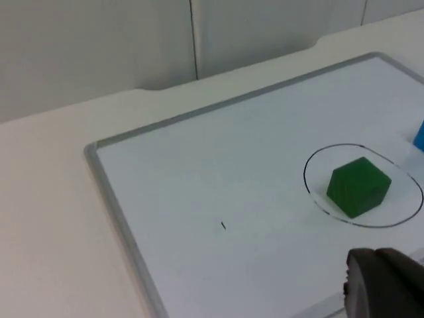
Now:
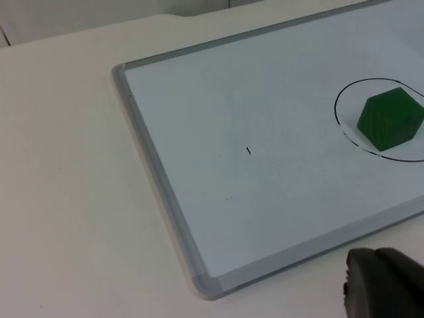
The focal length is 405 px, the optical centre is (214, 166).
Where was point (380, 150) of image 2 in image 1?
[351, 217]
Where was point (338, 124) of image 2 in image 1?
[309, 192]
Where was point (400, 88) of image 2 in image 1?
[364, 157]
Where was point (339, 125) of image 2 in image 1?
[309, 194]
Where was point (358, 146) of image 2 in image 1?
[330, 215]
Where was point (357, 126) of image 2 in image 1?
[327, 194]
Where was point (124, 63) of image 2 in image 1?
[96, 142]
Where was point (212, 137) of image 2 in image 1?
[187, 213]
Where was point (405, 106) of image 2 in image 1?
[370, 175]
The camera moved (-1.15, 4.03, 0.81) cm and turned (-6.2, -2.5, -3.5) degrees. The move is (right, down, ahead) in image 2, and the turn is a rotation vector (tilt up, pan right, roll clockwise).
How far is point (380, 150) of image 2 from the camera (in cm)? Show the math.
Match in image 1: (351, 217)
Lens distortion: small
Without the rotation = (351, 217) rotated by (6.2, 2.5, 3.5) degrees = (368, 182)
Shift in y = 182 - 150 = 32 px
Pixels from centre = 182 - 166 = 16 px
Depth = (focal length * move down - pixels from centre * move ahead) / shift = (405 * 4.03 - 16 * 0.81) / 32 = (1632.15 - 12.96) / 32 = 1619.19 / 32 = 50.6 cm
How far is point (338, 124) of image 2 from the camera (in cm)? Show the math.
Match in image 1: (309, 192)
Lens distortion: small
Without the rotation = (309, 192) rotated by (6.2, 2.5, 3.5) degrees = (327, 155)
Shift in y = 155 - 124 = 31 px
Pixels from centre = 155 - 166 = -11 px
Depth = (focal length * move down - pixels from centre * move ahead) / shift = (405 * 4.03 - (-11) * 0.81) / 31 = (1632.15 - (-8.91)) / 31 = 1641.06 / 31 = 52.9 cm
